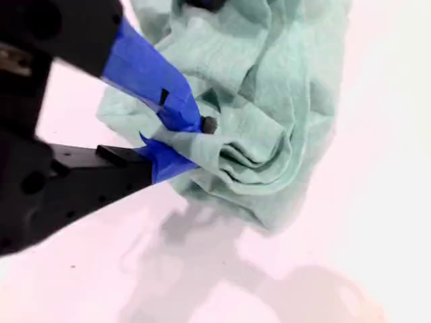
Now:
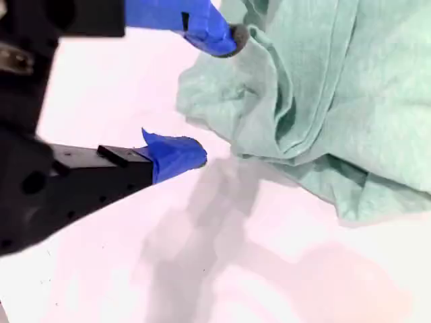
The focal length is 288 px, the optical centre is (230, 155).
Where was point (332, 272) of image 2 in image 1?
[184, 203]
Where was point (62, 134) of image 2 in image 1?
out of view
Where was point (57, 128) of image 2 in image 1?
out of view
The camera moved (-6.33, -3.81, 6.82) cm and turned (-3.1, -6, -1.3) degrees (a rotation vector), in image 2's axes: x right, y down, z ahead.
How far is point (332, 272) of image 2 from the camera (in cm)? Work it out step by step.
In image 1: (184, 203)
Lens distortion: too large to triangulate
Depth by eye ≈ 14.9 cm
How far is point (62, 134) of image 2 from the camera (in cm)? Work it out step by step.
In image 1: out of view, so can't triangulate
Depth by eye ≈ 32.4 cm
